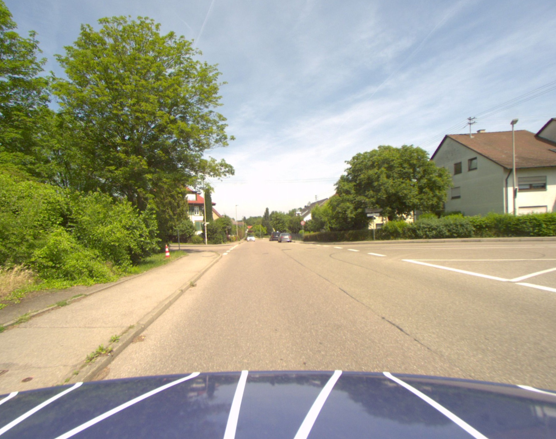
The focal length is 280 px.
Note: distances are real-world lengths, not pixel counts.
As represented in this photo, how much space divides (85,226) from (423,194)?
28.8 m

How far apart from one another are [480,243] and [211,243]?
26810 millimetres

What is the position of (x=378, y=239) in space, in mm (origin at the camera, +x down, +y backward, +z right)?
(1863, -26257, 8811)

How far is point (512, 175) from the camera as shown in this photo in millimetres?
28343

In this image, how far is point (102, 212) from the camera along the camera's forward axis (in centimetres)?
969

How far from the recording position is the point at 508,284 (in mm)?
7767

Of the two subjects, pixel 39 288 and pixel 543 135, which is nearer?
pixel 39 288

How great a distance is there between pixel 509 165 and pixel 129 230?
32.4 m

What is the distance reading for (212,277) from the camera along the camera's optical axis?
9.38m

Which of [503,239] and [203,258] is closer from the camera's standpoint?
[203,258]

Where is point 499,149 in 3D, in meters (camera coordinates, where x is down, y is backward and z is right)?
(-6.95, -31.31, 22.03)

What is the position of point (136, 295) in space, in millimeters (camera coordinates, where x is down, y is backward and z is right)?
(1865, -6284, -3472)

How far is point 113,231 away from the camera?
335 inches

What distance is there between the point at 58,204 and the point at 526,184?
35.9 meters

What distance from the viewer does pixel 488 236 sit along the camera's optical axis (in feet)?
74.3

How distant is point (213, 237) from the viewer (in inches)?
1404

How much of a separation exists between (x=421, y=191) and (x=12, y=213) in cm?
2848

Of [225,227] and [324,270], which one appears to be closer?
[324,270]

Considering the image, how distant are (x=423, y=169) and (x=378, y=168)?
12.3ft

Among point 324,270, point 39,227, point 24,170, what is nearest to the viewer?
point 39,227

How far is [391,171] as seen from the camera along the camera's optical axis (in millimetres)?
27473

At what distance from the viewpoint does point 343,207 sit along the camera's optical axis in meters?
27.4

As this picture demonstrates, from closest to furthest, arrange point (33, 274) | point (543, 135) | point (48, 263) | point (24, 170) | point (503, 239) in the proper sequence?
1. point (48, 263)
2. point (33, 274)
3. point (24, 170)
4. point (503, 239)
5. point (543, 135)
